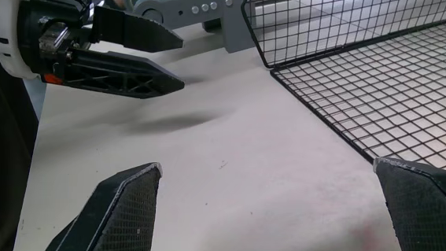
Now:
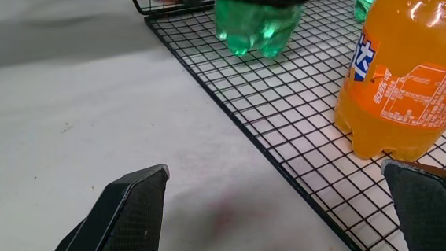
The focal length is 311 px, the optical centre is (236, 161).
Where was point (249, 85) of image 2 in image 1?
[375, 124]
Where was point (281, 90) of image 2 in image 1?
[408, 127]
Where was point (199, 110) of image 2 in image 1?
[330, 148]
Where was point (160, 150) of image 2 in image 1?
[302, 183]
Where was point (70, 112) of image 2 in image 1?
[223, 152]
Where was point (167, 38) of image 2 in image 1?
[292, 87]
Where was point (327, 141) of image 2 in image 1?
out of view
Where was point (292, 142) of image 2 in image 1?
hidden
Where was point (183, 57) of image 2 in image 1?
[309, 102]
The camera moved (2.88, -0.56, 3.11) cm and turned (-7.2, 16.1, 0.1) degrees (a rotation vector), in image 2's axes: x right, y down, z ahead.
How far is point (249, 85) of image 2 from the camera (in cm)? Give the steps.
In image 1: (375, 124)
Lens distortion: small
With the camera's turn undone = (375, 124) rotated by (7.2, -16.1, -0.1) degrees = (281, 88)
Shift in x = 281 - 249 = 32 px
Pixels from centre = 281 - 236 = 45 px
Depth = (focal length * move right - pixels from centre * move ahead) / shift = (311 * 2.88 - 45 * 3.11) / 32 = (895.68 - 139.95) / 32 = 755.73 / 32 = 23.6 cm
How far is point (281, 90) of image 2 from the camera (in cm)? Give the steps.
In image 1: (408, 127)
Lens distortion: small
With the camera's turn undone = (408, 127) rotated by (7.2, -16.1, -0.1) degrees = (309, 92)
Shift in x = 309 - 281 = 28 px
Pixels from centre = 309 - 236 = 73 px
Depth = (focal length * move right - pixels from centre * move ahead) / shift = (311 * 2.88 - 73 * 3.11) / 28 = (895.68 - 227.03) / 28 = 668.65 / 28 = 23.9 cm
